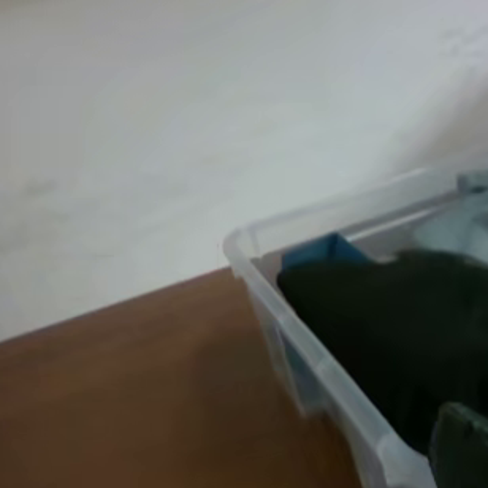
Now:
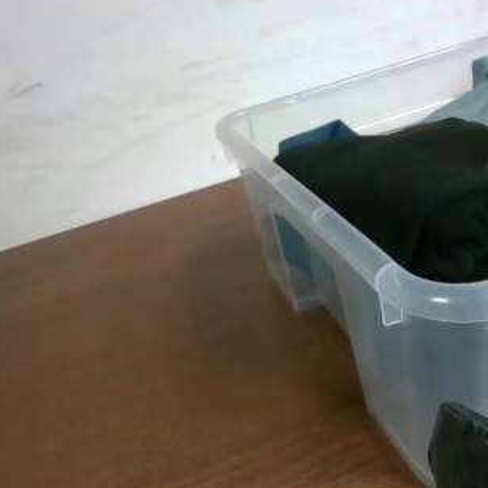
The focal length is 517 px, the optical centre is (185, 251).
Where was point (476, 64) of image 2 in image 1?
[459, 178]
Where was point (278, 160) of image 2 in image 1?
[281, 282]
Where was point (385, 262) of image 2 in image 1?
[385, 430]
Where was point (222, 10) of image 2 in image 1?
[224, 112]
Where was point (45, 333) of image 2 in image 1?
[60, 432]
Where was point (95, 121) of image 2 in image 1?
[105, 214]
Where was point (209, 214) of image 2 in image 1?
[215, 302]
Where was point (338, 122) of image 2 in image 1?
[335, 237]
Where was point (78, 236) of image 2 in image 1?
[88, 322]
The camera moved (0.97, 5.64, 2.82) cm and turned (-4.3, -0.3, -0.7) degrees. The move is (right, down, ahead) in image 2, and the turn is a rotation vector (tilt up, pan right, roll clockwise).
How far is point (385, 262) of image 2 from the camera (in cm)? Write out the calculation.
Same point in image 1: (385, 430)
Lens distortion: small
With the camera's turn undone = (385, 430) rotated by (4.3, 0.3, 0.7) degrees = (382, 390)
Disparity in y = 390 - 262 = 128 px
Pixels from centre = 390 - 251 = 139 px
Depth = (focal length * move down - pixels from centre * move ahead) / disparity = (517 * 5.64 - 139 * 2.82) / 128 = (2915.88 - 391.98) / 128 = 2523.9 / 128 = 19.7 cm
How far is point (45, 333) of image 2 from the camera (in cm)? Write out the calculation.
Same point in image 1: (60, 432)
Lens distortion: small
With the camera's turn undone = (60, 432) rotated by (4.3, 0.3, 0.7) degrees = (64, 388)
Disparity in y = 388 - 333 = 55 px
Pixels from centre = 388 - 251 = 137 px
Depth = (focal length * move down - pixels from centre * move ahead) / disparity = (517 * 5.64 - 137 * 2.82) / 55 = (2915.88 - 386.34) / 55 = 2529.54 / 55 = 46.0 cm
